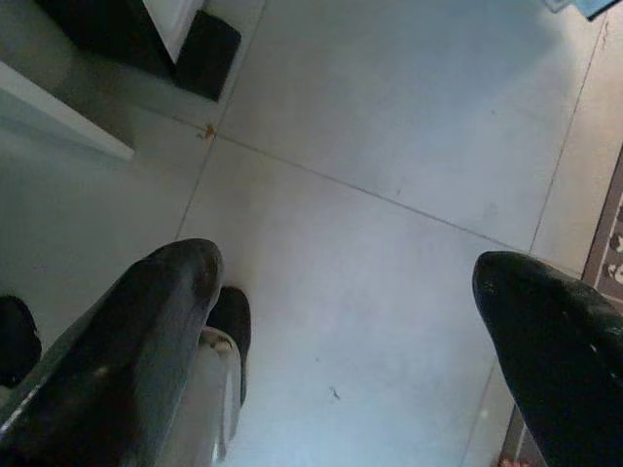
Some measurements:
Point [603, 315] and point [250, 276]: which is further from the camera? point [250, 276]
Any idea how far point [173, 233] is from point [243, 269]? 12.4 centimetres
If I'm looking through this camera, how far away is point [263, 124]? 61.0 centimetres
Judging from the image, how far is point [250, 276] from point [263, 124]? 23.7 centimetres
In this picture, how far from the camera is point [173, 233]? 61.9 centimetres
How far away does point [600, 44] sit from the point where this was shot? 68.5 centimetres
